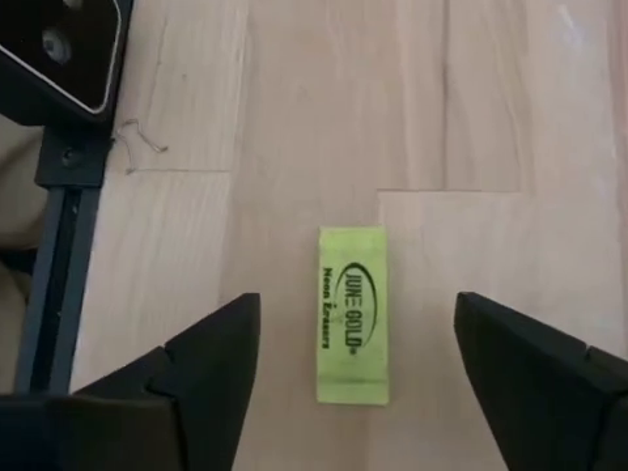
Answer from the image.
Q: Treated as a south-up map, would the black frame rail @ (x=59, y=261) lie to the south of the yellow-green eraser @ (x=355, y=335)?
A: yes
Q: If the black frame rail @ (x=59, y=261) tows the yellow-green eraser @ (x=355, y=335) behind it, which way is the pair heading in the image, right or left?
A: left
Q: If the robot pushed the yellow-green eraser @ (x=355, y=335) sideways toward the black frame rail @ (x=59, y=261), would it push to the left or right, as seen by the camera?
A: left
